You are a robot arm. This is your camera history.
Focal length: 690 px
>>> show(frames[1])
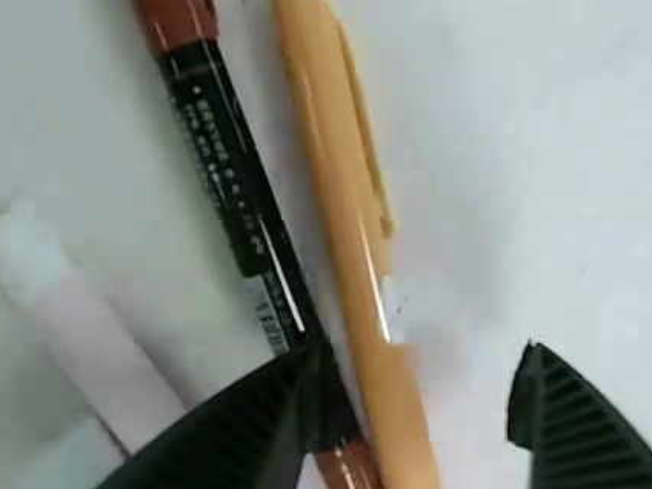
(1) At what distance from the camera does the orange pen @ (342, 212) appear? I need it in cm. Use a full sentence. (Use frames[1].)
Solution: Seen from the camera, the orange pen @ (342, 212) lies at a depth of 13.5cm.
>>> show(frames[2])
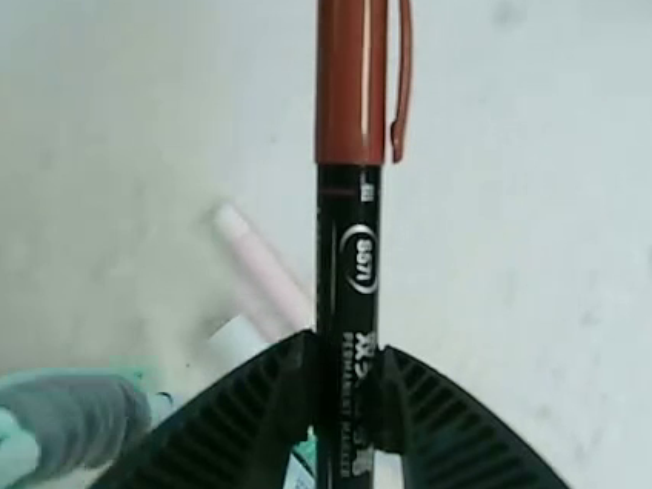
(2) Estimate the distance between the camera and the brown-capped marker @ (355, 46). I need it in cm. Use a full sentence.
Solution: The camera sees the brown-capped marker @ (355, 46) at a depth of 12.1cm.
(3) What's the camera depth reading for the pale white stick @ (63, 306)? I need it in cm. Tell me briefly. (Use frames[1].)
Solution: The depth of the pale white stick @ (63, 306) is 14.1cm.
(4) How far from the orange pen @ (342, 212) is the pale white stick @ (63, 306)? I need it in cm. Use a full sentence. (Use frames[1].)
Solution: Going straight from the pale white stick @ (63, 306) to the orange pen @ (342, 212) covers 5.8cm.
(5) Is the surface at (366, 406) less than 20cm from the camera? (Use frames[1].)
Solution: Yes.
